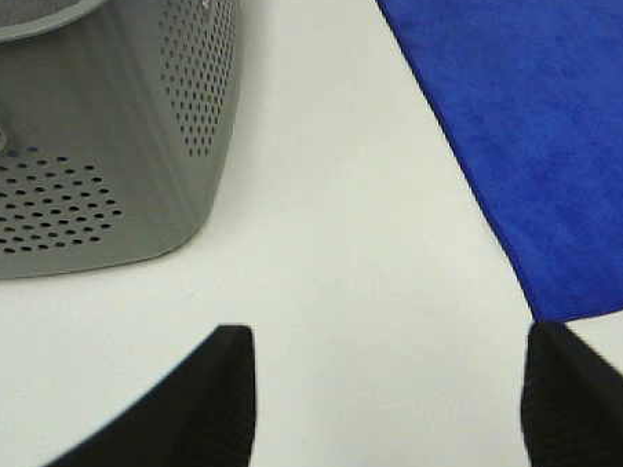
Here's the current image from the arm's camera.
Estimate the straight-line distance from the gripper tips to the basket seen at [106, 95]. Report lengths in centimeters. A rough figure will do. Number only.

27

